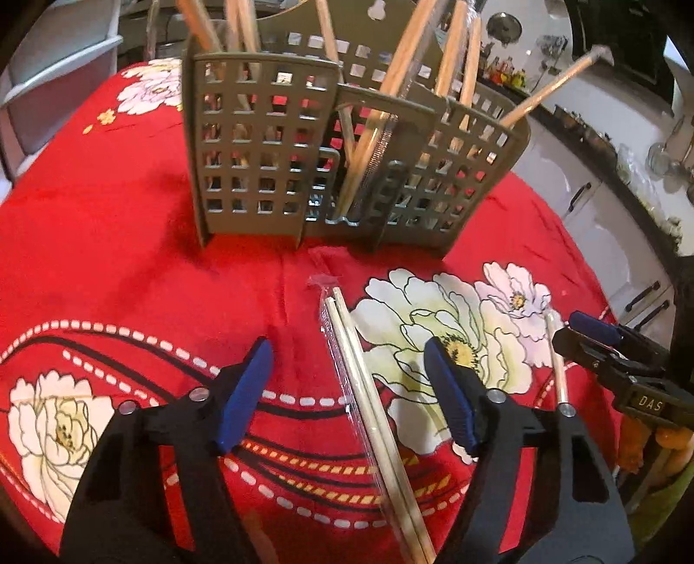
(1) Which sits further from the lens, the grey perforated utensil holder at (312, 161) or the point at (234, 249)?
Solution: the point at (234, 249)
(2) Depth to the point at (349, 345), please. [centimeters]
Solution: 13 cm
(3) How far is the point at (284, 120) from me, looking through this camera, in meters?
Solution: 0.10 m
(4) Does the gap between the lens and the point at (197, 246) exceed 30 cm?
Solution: no
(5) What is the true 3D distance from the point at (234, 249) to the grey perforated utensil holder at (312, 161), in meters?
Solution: 0.07 m
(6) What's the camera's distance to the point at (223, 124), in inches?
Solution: 4 in
